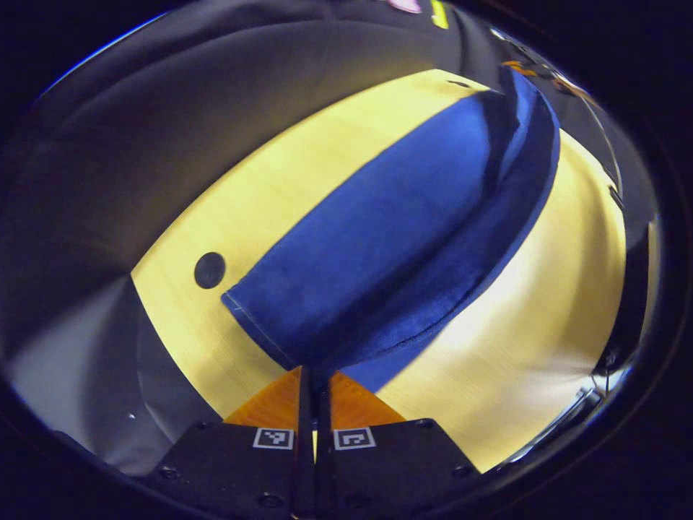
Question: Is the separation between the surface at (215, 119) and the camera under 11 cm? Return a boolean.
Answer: false

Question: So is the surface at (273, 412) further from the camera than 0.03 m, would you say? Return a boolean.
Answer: true

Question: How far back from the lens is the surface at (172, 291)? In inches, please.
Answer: Approximately 10.7 in.

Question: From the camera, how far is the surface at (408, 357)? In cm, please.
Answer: Roughly 22.0 cm.

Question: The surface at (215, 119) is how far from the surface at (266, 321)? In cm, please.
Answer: Close to 28.4 cm.

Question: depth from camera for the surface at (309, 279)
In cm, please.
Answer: 25.6 cm or so.

